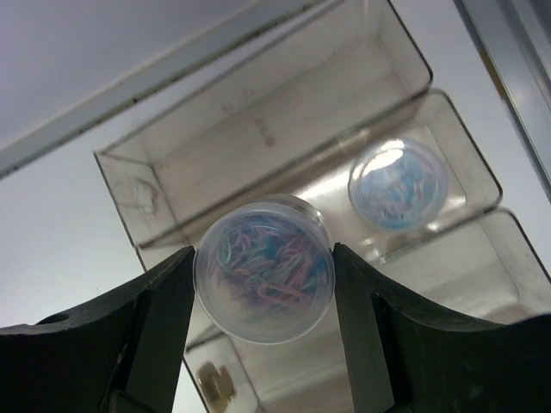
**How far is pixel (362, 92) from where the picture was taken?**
That's 26.6 centimeters.

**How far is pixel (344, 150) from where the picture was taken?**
That's 26.5 centimeters.

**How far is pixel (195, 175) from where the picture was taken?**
That's 29.6 centimeters.

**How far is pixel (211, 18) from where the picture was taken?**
That's 29.6 centimeters.

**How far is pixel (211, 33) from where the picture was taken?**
That's 30.3 centimeters.

